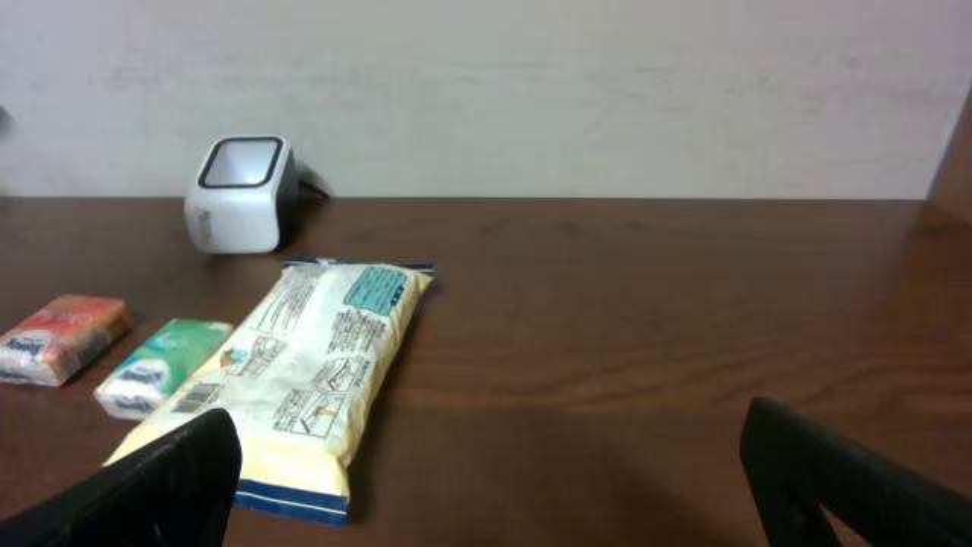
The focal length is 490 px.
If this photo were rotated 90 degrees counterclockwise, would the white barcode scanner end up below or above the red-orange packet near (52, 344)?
above
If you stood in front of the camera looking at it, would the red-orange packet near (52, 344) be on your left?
no
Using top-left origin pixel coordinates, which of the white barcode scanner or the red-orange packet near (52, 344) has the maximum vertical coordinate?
the red-orange packet
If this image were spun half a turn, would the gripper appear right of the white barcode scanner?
no
